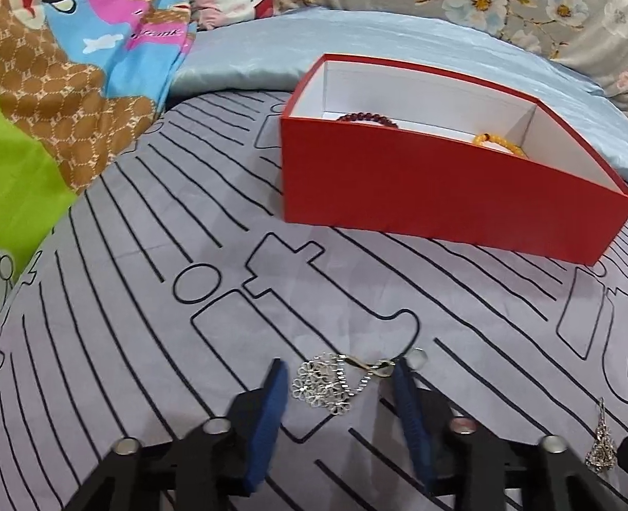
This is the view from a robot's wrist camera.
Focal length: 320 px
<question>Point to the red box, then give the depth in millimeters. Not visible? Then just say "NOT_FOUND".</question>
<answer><446, 191>, 152 mm</answer>
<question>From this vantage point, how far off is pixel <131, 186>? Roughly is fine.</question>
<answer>around 215 mm</answer>
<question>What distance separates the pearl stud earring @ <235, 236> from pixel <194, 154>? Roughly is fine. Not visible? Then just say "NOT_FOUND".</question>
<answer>NOT_FOUND</answer>
